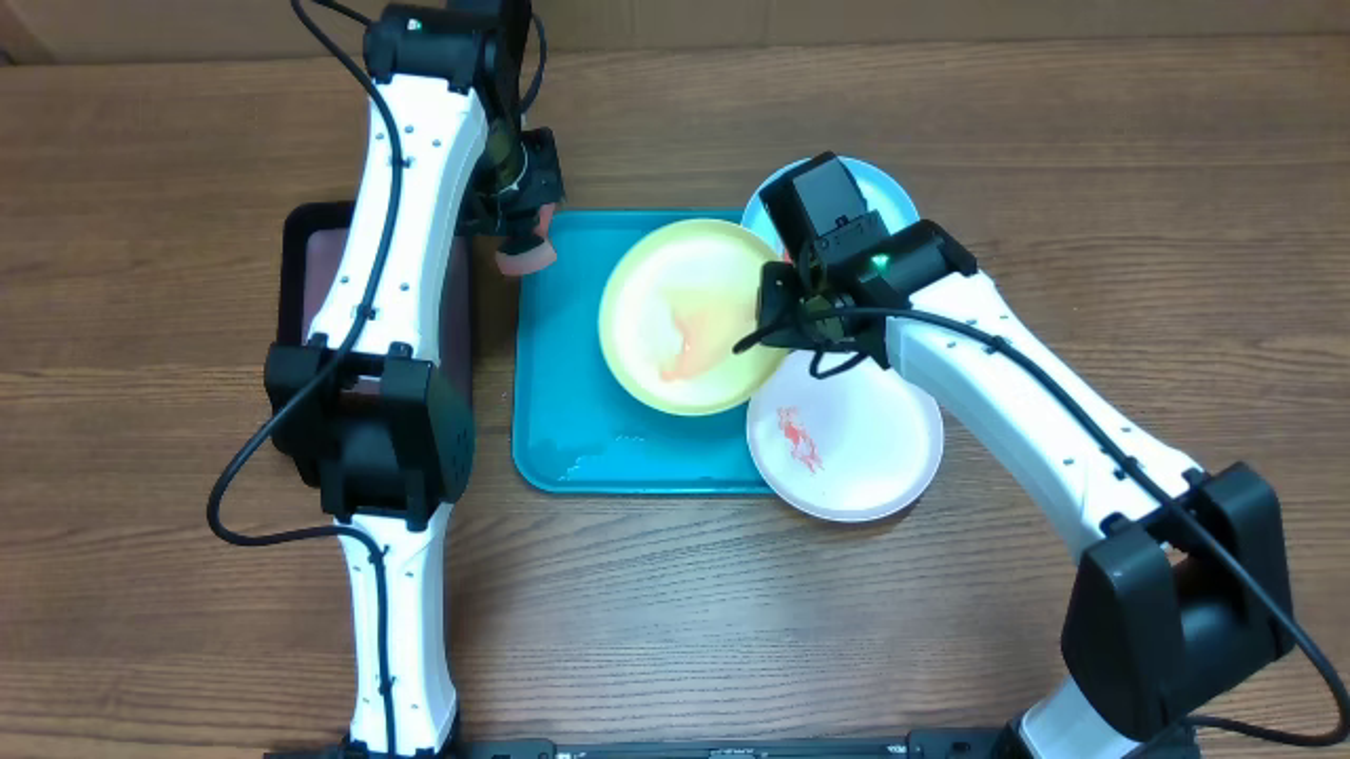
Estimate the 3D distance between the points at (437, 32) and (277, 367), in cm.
22.8
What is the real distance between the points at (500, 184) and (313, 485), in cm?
26.9
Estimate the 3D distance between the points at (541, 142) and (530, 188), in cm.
4.2
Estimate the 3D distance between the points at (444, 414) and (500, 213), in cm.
25.5
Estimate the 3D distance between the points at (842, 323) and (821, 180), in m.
0.109
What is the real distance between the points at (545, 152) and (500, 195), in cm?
5.8
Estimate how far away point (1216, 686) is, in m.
0.461
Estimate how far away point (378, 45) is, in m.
0.589
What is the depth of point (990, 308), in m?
0.540
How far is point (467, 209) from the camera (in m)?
0.760
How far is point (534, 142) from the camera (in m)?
0.774
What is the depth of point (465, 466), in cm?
61.0
